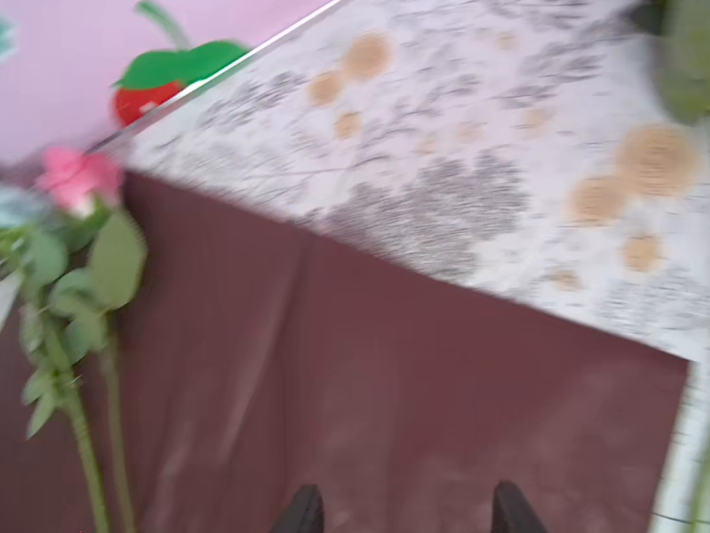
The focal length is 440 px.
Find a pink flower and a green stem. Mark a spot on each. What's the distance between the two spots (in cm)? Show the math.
Pink flower: at (79, 177), depth ≈ 34.6 cm
Green stem: at (149, 6), depth ≈ 34.3 cm
Offset across the image ≈ 13.7 cm
Depth offset = 34.6 − 34.3 = 0.3 cm
Straight-line distance = √(offset across the image² + depth offset²) = √(13.7² + 0.3²) = 13.7 cm
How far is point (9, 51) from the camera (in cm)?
33.8
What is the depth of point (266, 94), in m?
0.37
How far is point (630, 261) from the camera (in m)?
0.26
